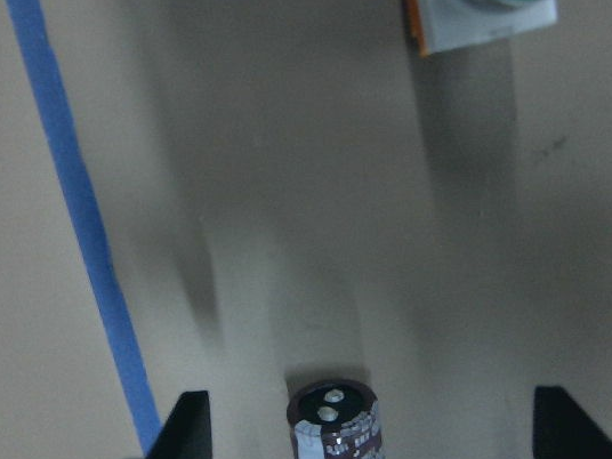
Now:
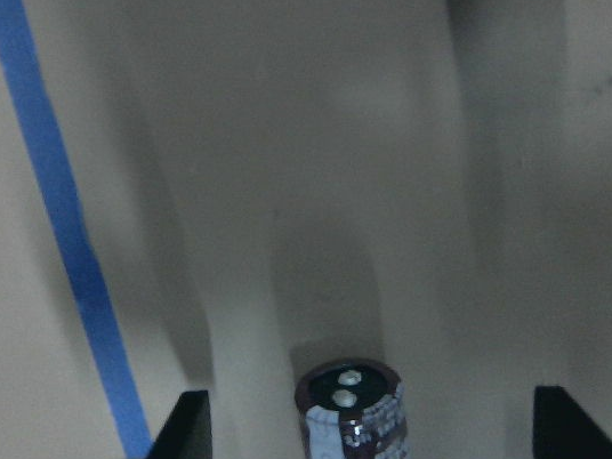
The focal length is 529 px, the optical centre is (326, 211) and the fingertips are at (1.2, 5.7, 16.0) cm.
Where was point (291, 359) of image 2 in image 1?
[285, 378]
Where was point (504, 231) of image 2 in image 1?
[467, 269]
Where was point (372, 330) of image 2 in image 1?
[354, 354]
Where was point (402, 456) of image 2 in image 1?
out of view
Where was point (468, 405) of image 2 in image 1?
[439, 419]
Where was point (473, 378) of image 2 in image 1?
[444, 395]
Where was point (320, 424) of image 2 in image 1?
[306, 435]
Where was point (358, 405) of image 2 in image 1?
[339, 420]
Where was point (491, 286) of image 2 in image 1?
[460, 316]
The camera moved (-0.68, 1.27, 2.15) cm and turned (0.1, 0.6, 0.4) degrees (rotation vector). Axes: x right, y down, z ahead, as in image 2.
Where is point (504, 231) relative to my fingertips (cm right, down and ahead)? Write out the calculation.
Match in image 1: (467, 269)
Lens distortion: small
Without the rotation = (467, 269) rotated by (-0.1, -0.6, -0.4) degrees = (462, 269)
Disparity in x = 462 − 504 = -42 px
Pixels from centre = 462 − 326 = 136 px
Depth = (focal length × move right − pixels from centre × move ahead) ÷ disparity = (529 × (-0.68) − 136 × 2.15) ÷ (-42) = (-359.72 − 292.4) ÷ (-42) = -652.12 ÷ (-42) = 15.5 cm
Right of the camera = (x − centre x) × depth ÷ focal length = (504 − 326) × 15.5 ÷ 529 = 5.2 cm
Down from the camera = (y − centre y) × depth ÷ focal length = (231 − 211) × 15.5 ÷ 529 = 0.6 cm
Offset = (right, down, depth) − fingertips = (5.2, 0.6, 15.5) − (1.2, 5.7, 16.0) = (4.0, -5.1, -0.5) cm
Between the fingers? no
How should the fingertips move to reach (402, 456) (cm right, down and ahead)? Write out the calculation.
Match in image 1: out of view, so can't triangulate
Depth ≈ 15.1 cm
Right of the camera = (x − centre x) × depth ÷ focal length = (402 − 326) × 15.1 ÷ 529 = 2.2 cm
Down from the camera = (y − centre y) × depth ÷ focal length = (456 − 211) × 15.1 ÷ 529 = 7.0 cm
Offset = (right, down, depth) − fingertips = (2.2, 7.0, 15.1) − (1.2, 5.7, 16.0) = (1.0, 1.3, -0.9) cm
Between the fingers? maybe
